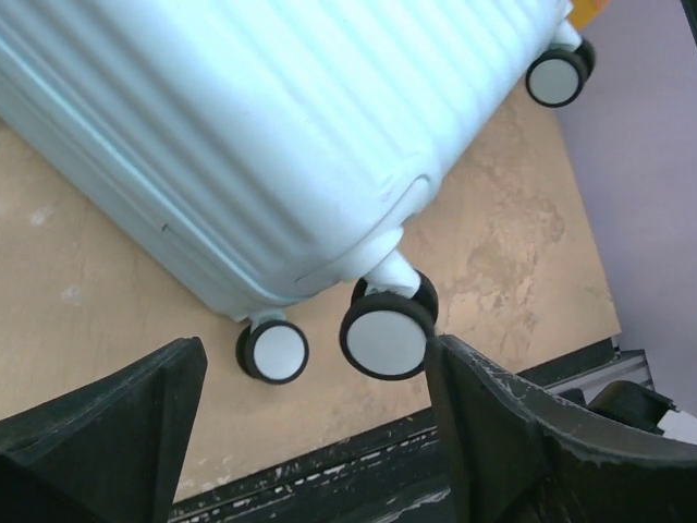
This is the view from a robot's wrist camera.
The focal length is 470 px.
With only the camera's flash as light, would the luggage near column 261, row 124 receive more flash light than the twin black wheel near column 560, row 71? Yes.
Which of the twin black wheel or the luggage would come nearer the other if slid leftward in the camera's view? The twin black wheel.
With 12 o'clock as straight ahead, which is closer to the direction of the twin black wheel for a viewer at the camera looking where it looks: 3 o'clock or 9 o'clock? 3 o'clock.
